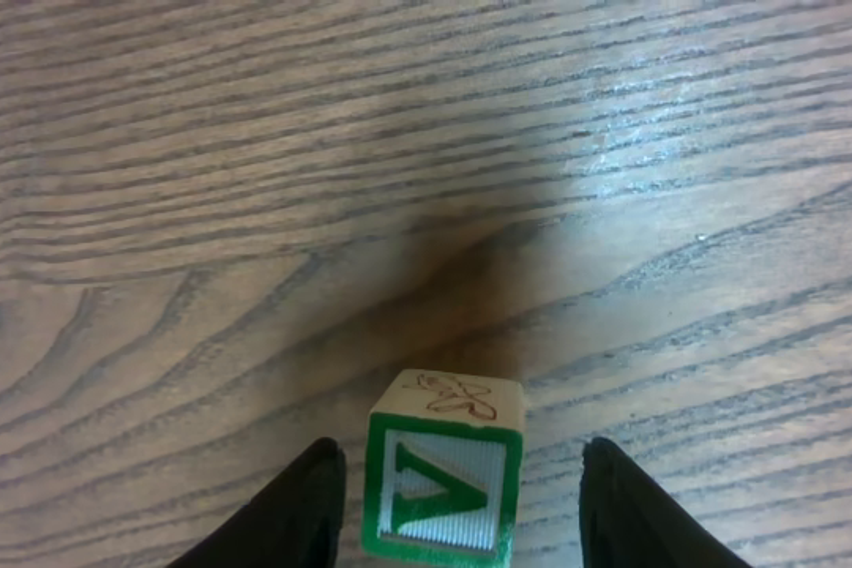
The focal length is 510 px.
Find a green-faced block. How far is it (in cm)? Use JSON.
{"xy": [444, 455], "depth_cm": 9.5}
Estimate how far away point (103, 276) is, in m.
0.13
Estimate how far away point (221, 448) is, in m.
0.14
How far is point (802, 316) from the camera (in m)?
0.11
